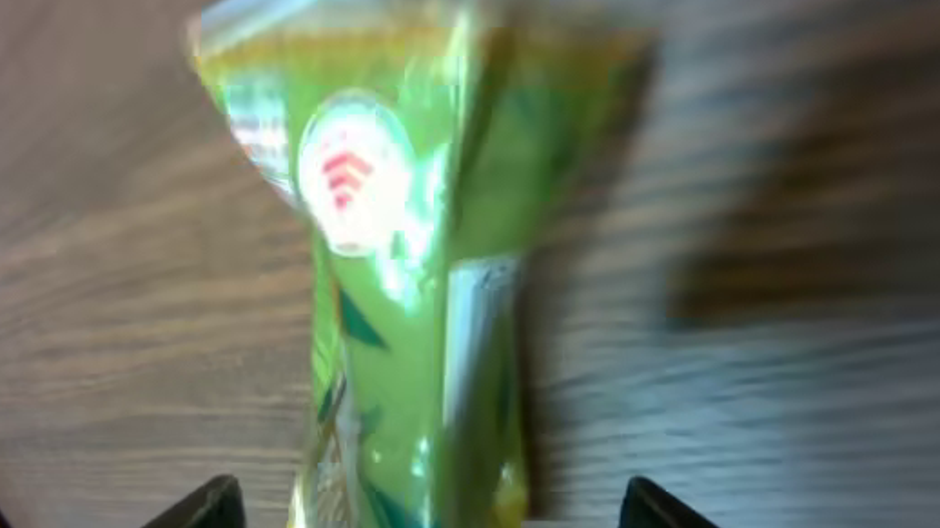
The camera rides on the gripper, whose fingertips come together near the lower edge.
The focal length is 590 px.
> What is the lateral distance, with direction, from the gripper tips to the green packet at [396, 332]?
5 mm left
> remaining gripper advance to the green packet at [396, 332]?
10 mm
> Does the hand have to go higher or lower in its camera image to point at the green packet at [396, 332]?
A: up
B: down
A
